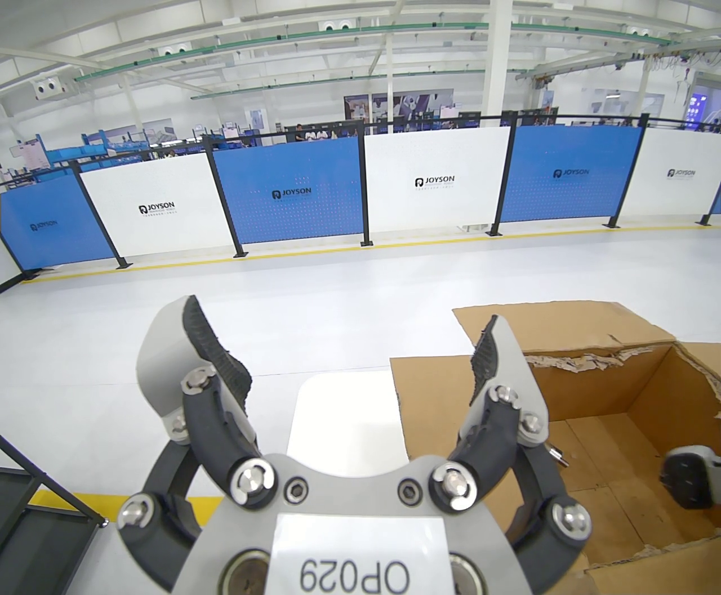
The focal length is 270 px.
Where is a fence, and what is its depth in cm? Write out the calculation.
Pixel: (439, 186)
Opposite edges: (356, 125), (364, 244)
Apparent size = √((364 - 356)² + (244 - 125)²) = 119 px
True size ≈ 113.7 cm
Distance = focal length × true size / apparent size = 270 × 113.7 / 119 = 258.0 cm
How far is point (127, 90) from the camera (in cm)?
751.7
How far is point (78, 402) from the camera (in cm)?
139.1
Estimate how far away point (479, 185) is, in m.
2.724
